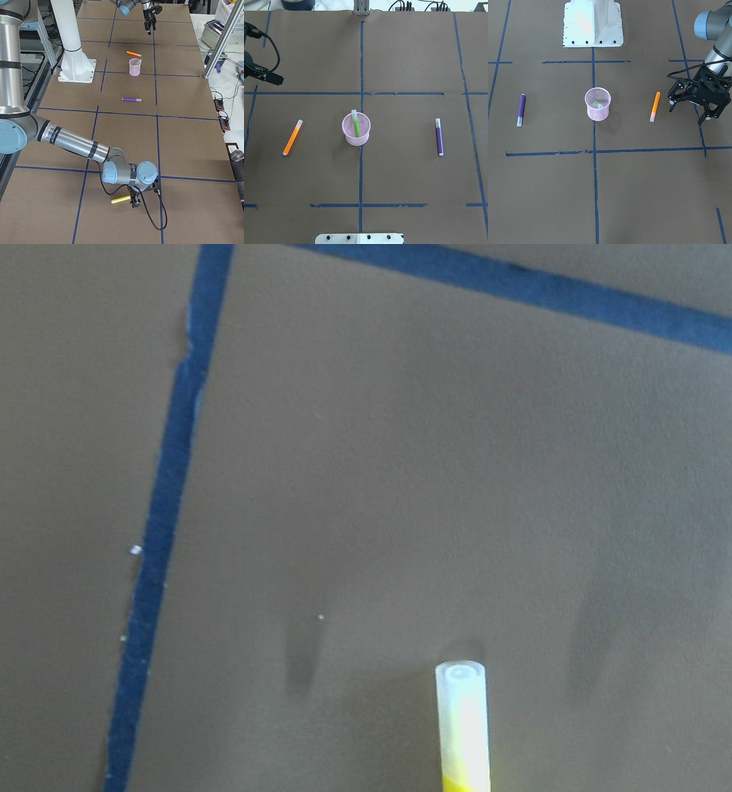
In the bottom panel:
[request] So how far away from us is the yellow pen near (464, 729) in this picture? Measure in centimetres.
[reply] about 16.9 cm
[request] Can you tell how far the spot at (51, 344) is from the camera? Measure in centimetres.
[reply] about 15.7 cm
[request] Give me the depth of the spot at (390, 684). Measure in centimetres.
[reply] about 17.1 cm
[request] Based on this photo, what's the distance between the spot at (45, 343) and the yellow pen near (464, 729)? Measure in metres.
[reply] about 0.175 m
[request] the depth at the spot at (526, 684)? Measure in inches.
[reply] about 6.7 in
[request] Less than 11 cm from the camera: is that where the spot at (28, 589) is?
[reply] nope
